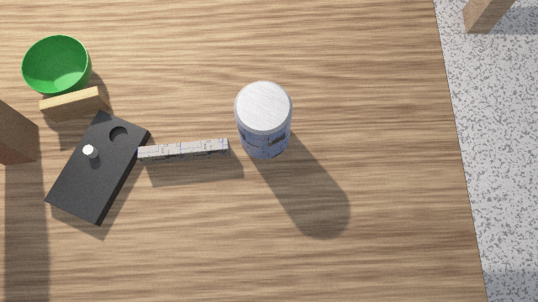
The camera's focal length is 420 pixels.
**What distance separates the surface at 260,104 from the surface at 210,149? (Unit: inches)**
4 in

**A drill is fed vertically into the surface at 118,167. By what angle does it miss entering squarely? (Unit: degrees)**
0°

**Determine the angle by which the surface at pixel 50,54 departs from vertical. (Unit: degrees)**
29°

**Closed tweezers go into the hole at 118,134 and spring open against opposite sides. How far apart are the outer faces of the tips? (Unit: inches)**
1 in

